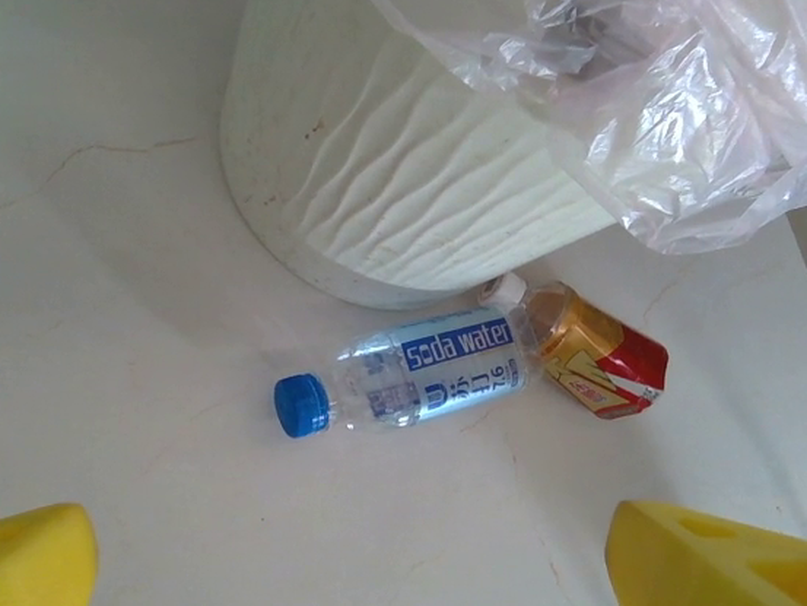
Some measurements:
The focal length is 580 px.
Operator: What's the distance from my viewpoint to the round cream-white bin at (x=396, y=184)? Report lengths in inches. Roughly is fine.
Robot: 9 inches
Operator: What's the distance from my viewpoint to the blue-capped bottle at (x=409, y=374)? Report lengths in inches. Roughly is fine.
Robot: 12 inches
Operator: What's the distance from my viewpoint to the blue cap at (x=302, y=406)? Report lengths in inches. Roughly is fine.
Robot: 11 inches
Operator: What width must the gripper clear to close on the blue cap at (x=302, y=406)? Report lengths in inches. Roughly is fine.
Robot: 1 inch
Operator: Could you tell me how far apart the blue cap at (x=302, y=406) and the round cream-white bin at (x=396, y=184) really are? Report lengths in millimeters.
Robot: 120 millimeters
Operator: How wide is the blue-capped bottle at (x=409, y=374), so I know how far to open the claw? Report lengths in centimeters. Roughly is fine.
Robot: 5 centimeters
